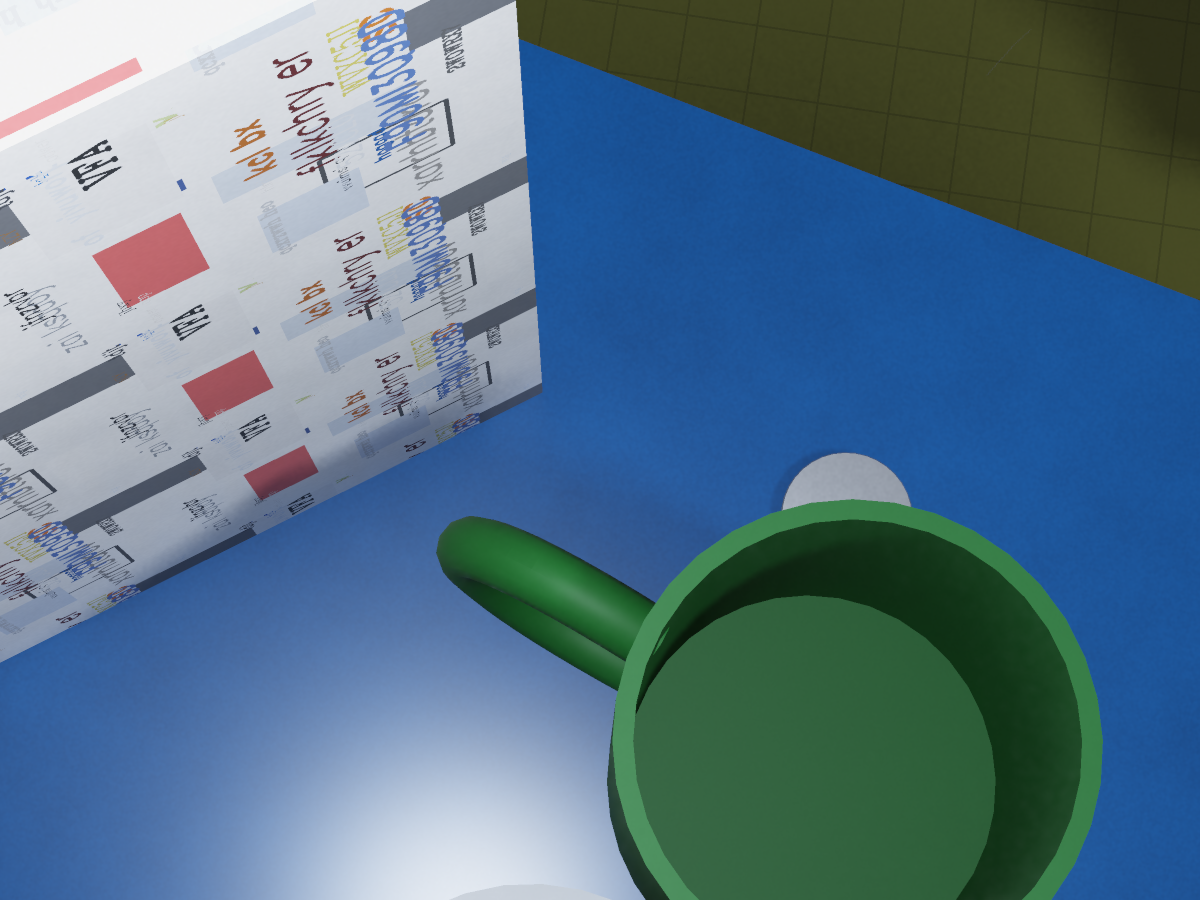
Say the depth of the mug @ column 822, row 706. In meters, please. No need to be exact. Just the number.
=> 0.47
Tell me if the point at column 335, row 267 is farther away than the point at column 925, row 636. True or false?
=> false
Checking: how far is the point at column 774, row 212 from my camera right now (meters)? No need to be exact. Just the number.
=> 0.49
Can you measure the point at column 774, row 212 to the mug @ column 822, row 706 (meters)? No need to be exact. Just the number.
=> 0.09
What's the depth of the point at column 462, row 897 in this frame (meters)? No need to be exact. Just the number.
=> 0.37
I'd like to know the distance between the point at column 462, row 897 and the point at column 1135, row 858. In meters, please. No need to be exact. Just the number.
=> 0.15
How far does the camera sit from the point at column 391, row 715 (meters)? No need to be exact. Just the number.
=> 0.47
